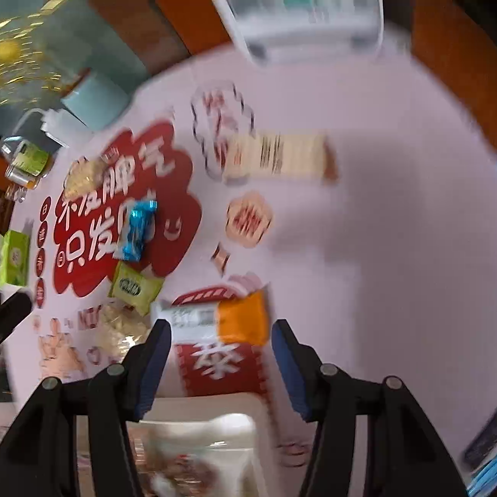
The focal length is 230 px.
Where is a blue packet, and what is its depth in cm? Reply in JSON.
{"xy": [129, 247], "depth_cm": 27.9}
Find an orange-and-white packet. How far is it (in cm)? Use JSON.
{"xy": [236, 320], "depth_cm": 21.8}
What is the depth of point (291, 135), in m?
0.235
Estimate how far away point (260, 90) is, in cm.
28.1
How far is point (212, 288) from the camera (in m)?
0.251
